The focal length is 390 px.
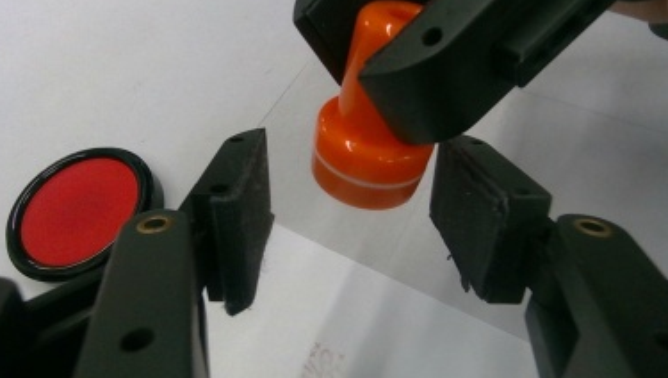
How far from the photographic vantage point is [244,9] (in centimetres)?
25.4

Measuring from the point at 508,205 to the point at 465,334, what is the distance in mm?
78

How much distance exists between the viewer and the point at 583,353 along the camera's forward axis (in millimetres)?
61

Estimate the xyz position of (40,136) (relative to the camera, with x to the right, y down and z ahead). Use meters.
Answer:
(-0.166, -0.030, 0.212)

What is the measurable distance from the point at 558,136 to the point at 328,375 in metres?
0.147

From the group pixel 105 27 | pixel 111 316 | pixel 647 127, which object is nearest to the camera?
pixel 111 316

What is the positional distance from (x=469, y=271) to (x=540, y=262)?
0.061 feet

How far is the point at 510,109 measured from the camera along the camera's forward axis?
0.191 meters

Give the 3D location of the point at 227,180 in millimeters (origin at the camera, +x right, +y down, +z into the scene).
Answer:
(-24, -2, 85)

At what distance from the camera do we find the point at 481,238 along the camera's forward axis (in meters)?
0.089

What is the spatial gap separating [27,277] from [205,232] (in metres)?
0.127

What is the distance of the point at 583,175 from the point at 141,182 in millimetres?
196

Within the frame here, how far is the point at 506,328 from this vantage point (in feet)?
0.460

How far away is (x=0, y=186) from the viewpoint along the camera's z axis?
19.6 cm

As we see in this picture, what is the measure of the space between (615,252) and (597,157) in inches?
4.97

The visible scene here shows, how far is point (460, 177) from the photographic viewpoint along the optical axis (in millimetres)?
99

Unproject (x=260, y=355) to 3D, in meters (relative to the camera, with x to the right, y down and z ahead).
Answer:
(-0.027, 0.063, 0.142)

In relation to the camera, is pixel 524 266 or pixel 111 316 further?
pixel 524 266

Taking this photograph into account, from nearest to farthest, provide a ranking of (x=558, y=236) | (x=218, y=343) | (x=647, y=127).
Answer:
(x=558, y=236), (x=218, y=343), (x=647, y=127)

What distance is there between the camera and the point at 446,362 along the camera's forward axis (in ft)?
0.446

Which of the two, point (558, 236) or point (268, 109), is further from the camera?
point (268, 109)

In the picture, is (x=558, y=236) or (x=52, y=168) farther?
(x=52, y=168)

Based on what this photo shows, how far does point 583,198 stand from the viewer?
16.4cm
